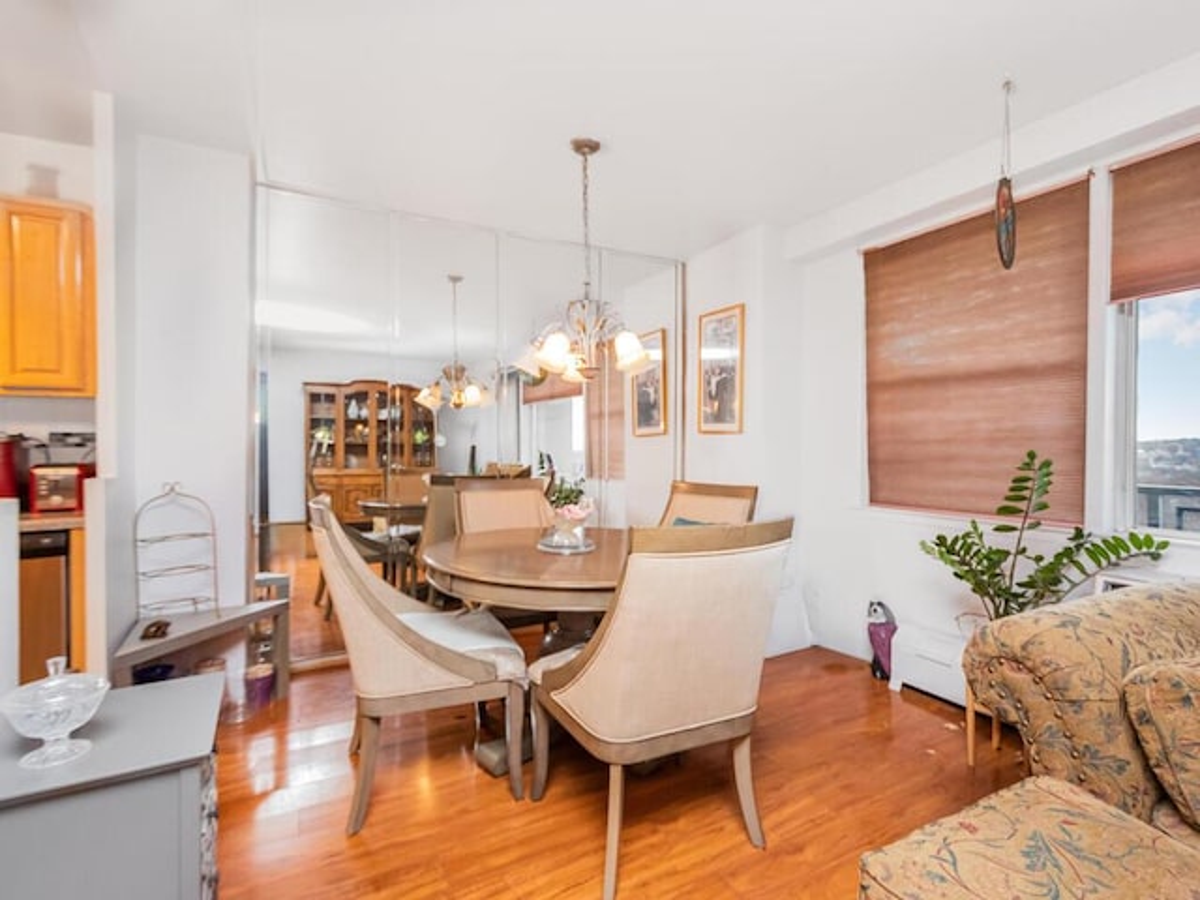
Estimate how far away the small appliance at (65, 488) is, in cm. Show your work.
Opposite edges: (29, 475), (94, 475)
Actual size ≈ 23.8 cm
Size in pixels = 94 - 29 = 65 px
Focal length ≈ 580 px
Distance from the camera = focal length · actual size / size in pixels = 580 · 23.8 / 65 = 212.4 cm
